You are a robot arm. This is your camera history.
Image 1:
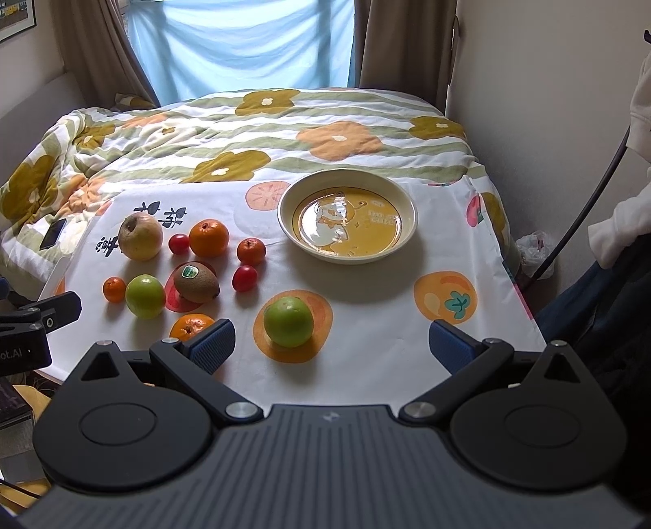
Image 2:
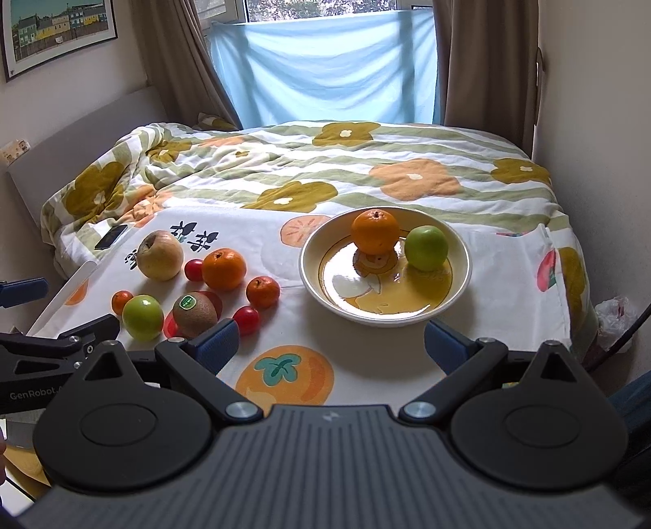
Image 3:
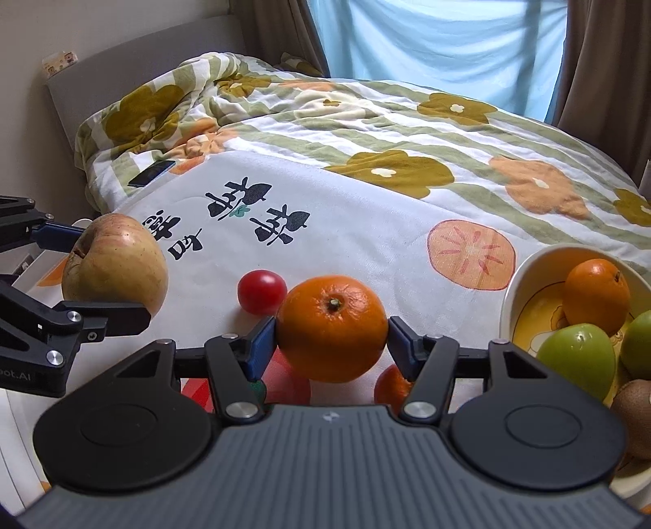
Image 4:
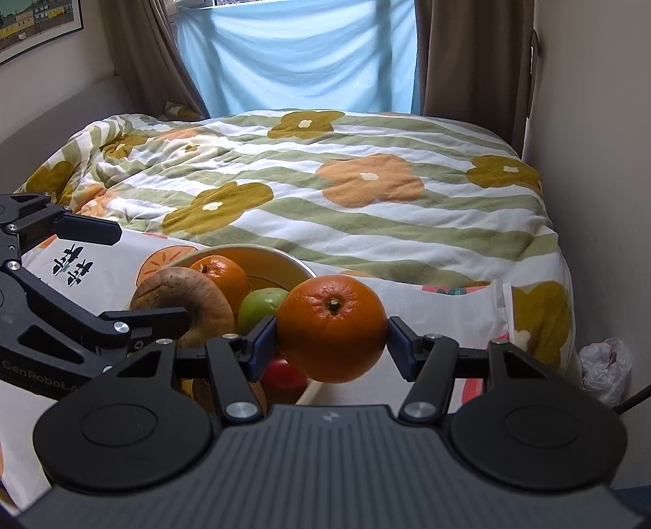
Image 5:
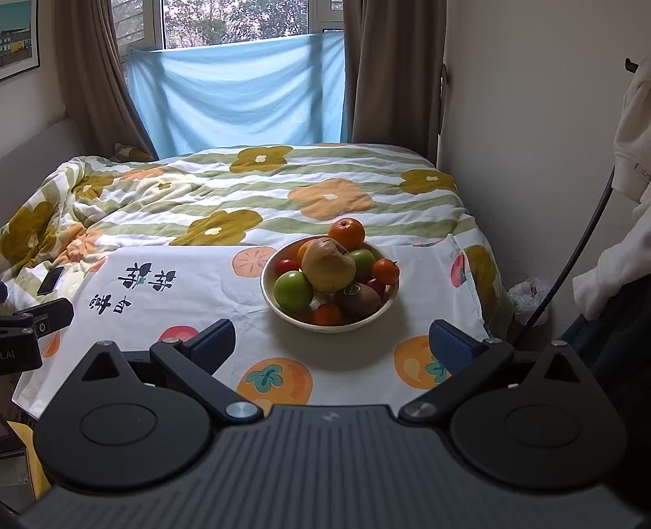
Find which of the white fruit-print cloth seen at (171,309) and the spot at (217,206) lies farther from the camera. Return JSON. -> {"estimate": "spot at (217,206)"}
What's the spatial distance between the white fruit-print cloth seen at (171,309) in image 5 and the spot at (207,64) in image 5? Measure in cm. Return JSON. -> {"estimate_cm": 153.8}
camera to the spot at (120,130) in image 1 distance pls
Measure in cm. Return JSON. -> {"estimate_cm": 105.2}
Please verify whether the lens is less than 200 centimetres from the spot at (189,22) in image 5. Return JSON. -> {"estimate": true}
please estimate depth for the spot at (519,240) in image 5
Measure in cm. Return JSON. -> {"estimate_cm": 90.2}
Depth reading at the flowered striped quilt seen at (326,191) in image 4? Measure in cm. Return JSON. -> {"estimate_cm": 73.6}
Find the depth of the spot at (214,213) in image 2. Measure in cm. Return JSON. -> {"estimate_cm": 52.5}
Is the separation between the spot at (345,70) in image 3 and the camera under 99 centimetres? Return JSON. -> {"estimate": false}
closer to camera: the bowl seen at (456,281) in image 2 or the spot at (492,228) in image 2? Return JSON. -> {"estimate": "bowl seen at (456,281) in image 2"}
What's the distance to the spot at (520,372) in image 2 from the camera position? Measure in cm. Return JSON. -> {"estimate_cm": 7.6}
